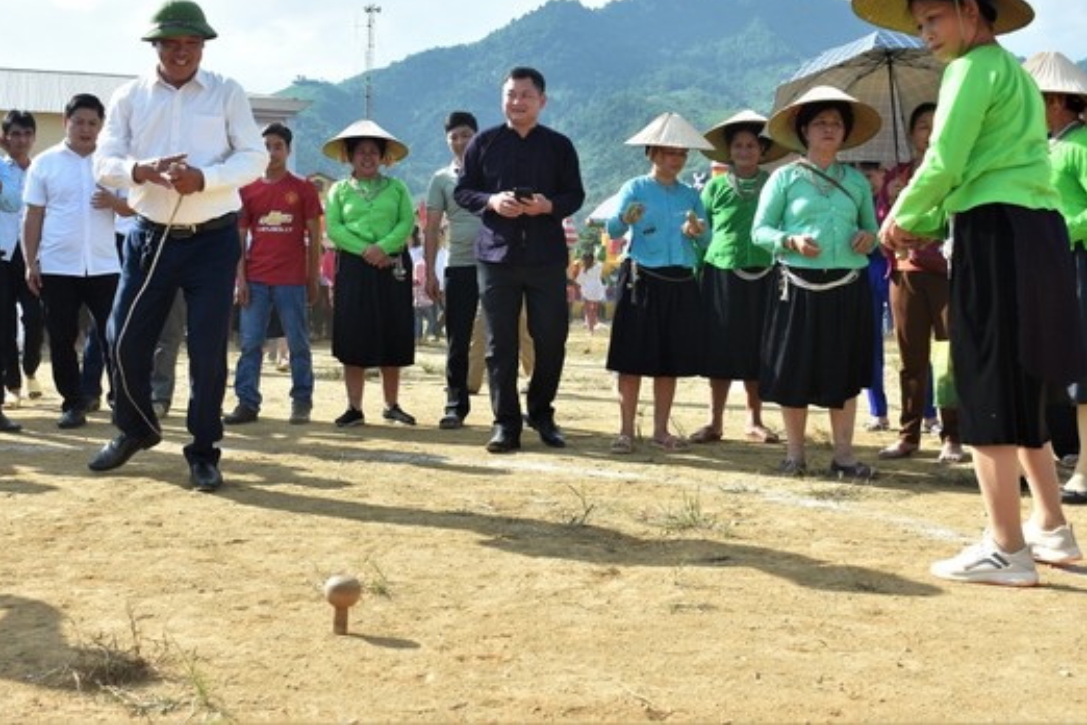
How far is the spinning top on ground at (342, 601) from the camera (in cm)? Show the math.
Opposite edges: (333, 576), (346, 634)
Physical span ≈ 16.7 cm
Span in pixels = √((346 - 333)² + (634 - 576)²) = 59 px
Focal length ≈ 1280 px
Depth = focal length × physical span / span in pixels = 1280 × 16.7 / 59 = 362.3 cm
